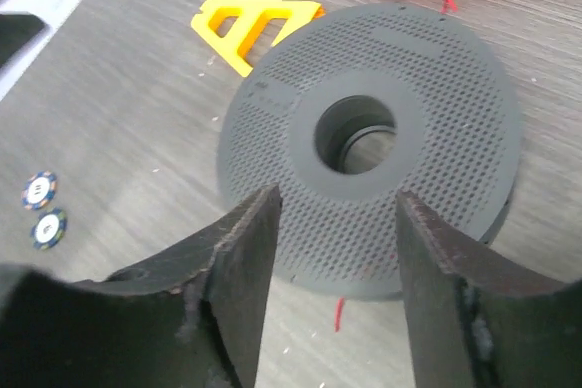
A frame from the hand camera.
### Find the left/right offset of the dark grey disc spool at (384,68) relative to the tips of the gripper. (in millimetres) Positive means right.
+29

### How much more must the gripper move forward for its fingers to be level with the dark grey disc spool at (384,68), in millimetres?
141

